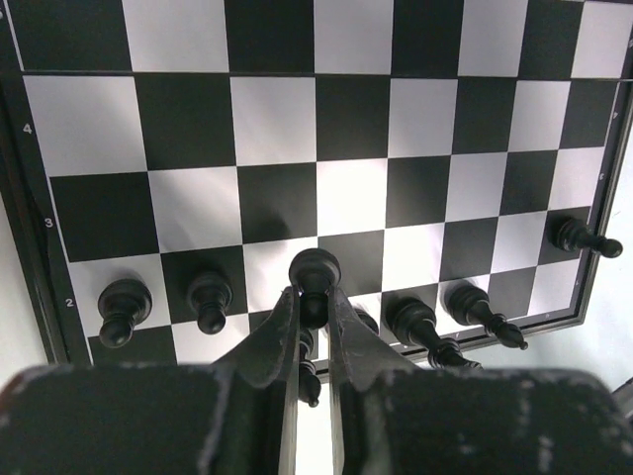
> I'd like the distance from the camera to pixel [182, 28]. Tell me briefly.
Around 143mm.
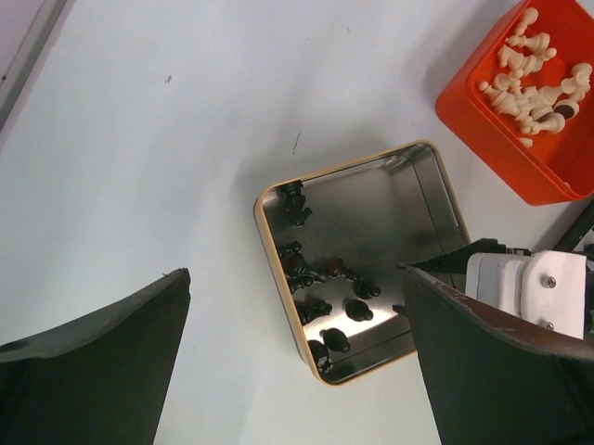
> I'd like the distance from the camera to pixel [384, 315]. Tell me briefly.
Around 372mm.
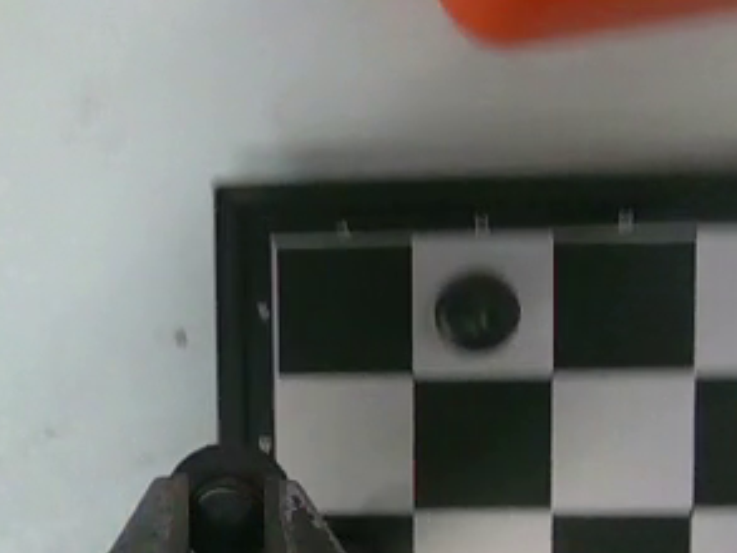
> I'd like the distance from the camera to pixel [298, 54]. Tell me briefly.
Around 278mm.
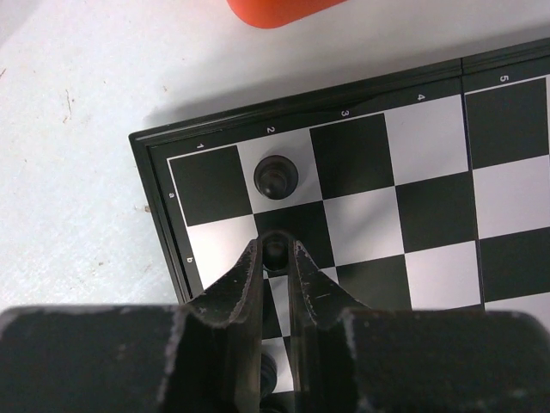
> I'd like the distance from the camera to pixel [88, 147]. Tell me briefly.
Around 186mm.
